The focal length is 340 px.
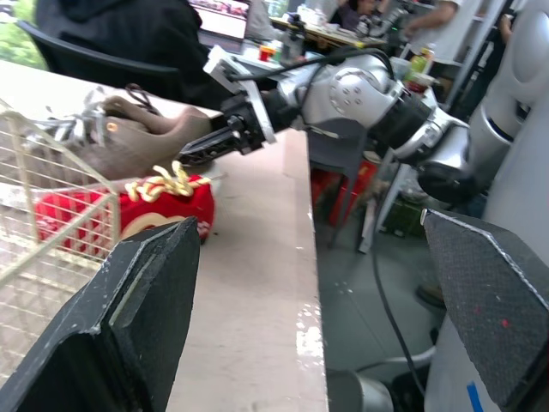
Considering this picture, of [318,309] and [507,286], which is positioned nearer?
[507,286]

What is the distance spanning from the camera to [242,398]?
233 millimetres

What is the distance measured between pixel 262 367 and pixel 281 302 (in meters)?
0.069

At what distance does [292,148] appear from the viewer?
2.055 feet

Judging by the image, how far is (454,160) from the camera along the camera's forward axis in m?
0.347

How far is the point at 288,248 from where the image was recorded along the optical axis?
384 millimetres

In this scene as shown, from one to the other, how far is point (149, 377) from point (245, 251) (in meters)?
0.299

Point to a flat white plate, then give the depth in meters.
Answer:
(257, 117), 0.340 meters

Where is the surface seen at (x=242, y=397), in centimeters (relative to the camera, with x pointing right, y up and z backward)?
(-2.5, -13.4, -23.3)

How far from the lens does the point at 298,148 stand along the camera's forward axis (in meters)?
0.632

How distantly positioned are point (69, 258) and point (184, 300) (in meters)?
0.238

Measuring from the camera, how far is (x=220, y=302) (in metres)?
0.299

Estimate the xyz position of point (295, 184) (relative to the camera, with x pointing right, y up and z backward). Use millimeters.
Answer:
(27, 31, -514)

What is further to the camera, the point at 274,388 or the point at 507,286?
the point at 274,388

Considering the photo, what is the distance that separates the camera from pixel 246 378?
0.805 ft

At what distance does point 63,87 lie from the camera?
59.5cm

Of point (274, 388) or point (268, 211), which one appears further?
point (268, 211)

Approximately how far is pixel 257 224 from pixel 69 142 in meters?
0.215
